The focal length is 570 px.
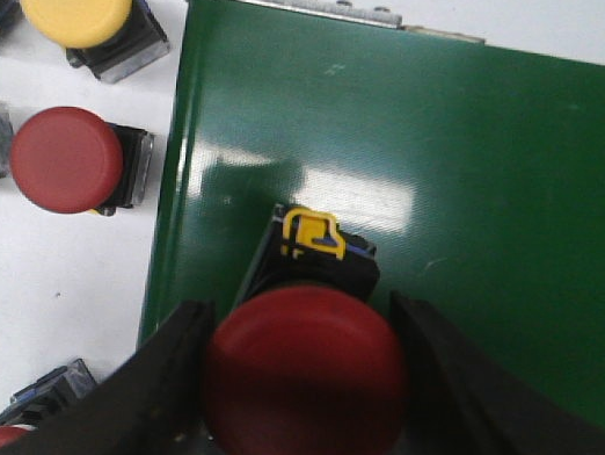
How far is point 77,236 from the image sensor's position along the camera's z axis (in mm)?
275

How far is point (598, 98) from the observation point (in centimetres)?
21.4

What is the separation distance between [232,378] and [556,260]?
0.159m

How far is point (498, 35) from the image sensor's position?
10.95 inches

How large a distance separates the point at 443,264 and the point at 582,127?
7.3 centimetres

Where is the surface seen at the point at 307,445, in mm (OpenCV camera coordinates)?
(1, 39, 103)

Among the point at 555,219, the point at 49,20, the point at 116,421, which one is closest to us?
the point at 116,421

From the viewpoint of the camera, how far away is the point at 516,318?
0.219 m

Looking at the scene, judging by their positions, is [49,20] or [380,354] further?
[49,20]

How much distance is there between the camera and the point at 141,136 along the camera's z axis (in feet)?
0.805

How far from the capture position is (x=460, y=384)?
0.087 meters

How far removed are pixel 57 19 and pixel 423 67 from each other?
0.431 ft

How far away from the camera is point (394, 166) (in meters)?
0.212

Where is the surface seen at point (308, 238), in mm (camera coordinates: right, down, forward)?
(2, 3, 139)

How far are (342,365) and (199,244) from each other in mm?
116

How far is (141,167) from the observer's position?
249mm

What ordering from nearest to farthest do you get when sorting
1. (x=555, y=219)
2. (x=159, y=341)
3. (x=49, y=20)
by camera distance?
(x=159, y=341)
(x=49, y=20)
(x=555, y=219)

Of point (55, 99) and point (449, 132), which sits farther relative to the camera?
point (55, 99)

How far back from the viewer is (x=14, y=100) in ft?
0.880

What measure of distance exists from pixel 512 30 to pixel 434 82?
0.097 metres

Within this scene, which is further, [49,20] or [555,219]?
[555,219]

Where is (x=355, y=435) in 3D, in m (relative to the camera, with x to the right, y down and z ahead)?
(0.009, 0.037, 0.103)

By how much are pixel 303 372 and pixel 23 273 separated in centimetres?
21.8
